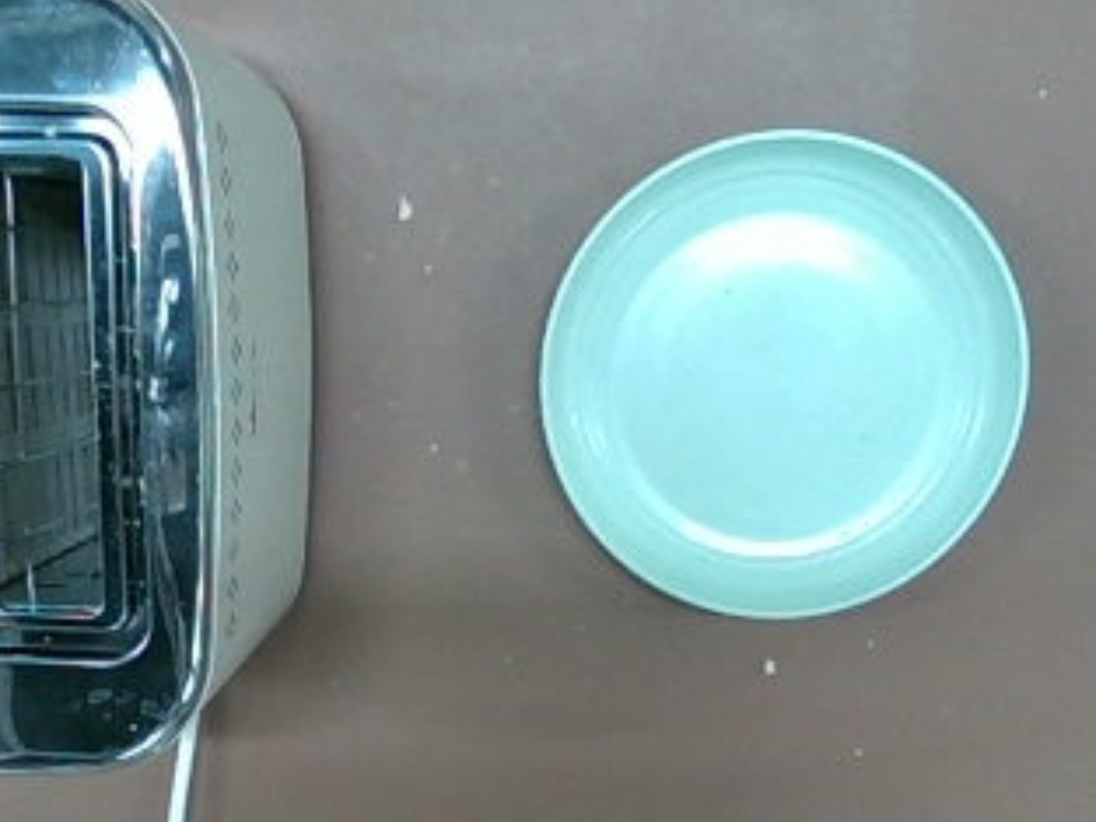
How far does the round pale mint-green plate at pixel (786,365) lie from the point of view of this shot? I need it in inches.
22.5in
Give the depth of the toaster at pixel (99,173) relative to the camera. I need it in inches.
15.5in
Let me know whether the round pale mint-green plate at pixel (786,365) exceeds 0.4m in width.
no
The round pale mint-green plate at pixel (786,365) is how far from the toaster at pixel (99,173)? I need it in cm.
29.6cm
